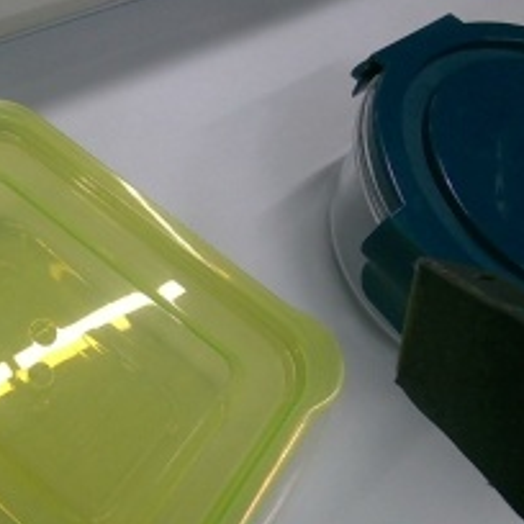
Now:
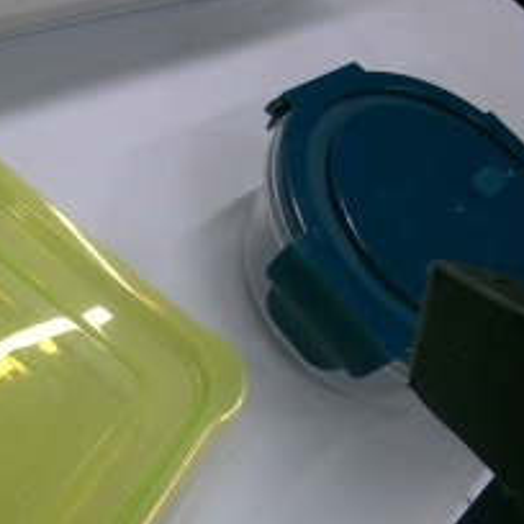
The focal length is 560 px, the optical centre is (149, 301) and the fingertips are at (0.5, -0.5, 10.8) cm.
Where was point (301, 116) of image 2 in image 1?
[393, 78]
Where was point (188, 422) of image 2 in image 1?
[283, 408]
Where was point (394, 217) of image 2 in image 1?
[502, 182]
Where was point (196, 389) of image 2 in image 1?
[290, 374]
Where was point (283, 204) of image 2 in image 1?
[378, 175]
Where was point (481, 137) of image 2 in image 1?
out of view
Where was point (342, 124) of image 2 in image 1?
[440, 83]
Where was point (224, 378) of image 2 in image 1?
[319, 363]
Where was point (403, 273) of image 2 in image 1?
[514, 243]
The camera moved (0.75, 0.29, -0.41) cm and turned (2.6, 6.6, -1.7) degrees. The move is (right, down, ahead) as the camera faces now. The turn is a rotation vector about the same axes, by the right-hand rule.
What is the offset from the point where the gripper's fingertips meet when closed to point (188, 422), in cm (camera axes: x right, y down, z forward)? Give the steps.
Match in image 1: (283, 408)
Lens distortion: small
Corrected for the turn = (283, 408) rotated by (-2.6, -6.6, 1.7) degrees = (214, 435)
Shift in x = 214 - 188 = 26 px
Pixels from centre = 214 - 149 = 65 px
Depth = (focal length * move right - pixels from centre * move ahead) / shift = (560 * 0.75 - 65 * (-0.41)) / 26 = (420 - (-26.65)) / 26 = 446.65 / 26 = 17.2 cm
Right of the camera = (x - centre x) * depth / focal length = (188 - 149) * 17.2 / 560 = 1.2 cm
Down from the camera = (y - centre y) * depth / focal length = (422 - 301) * 17.2 / 560 = 3.7 cm
Offset = (right, down, depth) - fingertips = (1.2, 3.7, 17.2) - (0.5, -0.5, 10.8) = (0.7, 4.2, 6.4) cm
Between the fingers? no
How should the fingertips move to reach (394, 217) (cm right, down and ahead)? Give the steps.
Match in image 1: (502, 182)
Lens distortion: small, but the shift is too small to rely on once the turn is undone
Depth ~ 20.4 cm
Right of the camera = (x - centre x) * depth / focal length = (394 - 149) * 20.4 / 560 = 8.9 cm
Down from the camera = (y - centre y) * depth / focal length = (217 - 301) * 20.4 / 560 = -3.1 cm
Offset = (right, down, depth) - fingertips = (8.9, -3.1, 20.4) - (0.5, -0.5, 10.8) = (8.4, -2.6, 9.6) cm
Between the fingers? no
